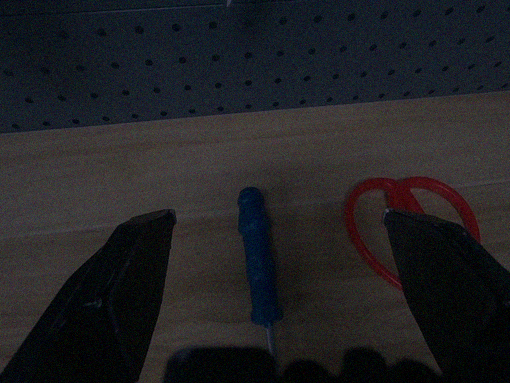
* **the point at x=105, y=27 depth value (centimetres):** 20
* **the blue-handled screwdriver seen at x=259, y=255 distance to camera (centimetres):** 19
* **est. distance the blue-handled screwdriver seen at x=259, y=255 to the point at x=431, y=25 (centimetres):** 21
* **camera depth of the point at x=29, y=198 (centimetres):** 23
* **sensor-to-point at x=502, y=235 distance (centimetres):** 21
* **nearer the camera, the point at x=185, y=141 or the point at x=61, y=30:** point at x=61, y=30
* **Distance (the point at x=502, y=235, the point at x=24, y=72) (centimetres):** 35
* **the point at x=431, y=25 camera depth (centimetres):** 23
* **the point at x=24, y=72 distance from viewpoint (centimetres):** 22
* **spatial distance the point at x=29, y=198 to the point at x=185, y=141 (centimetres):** 12
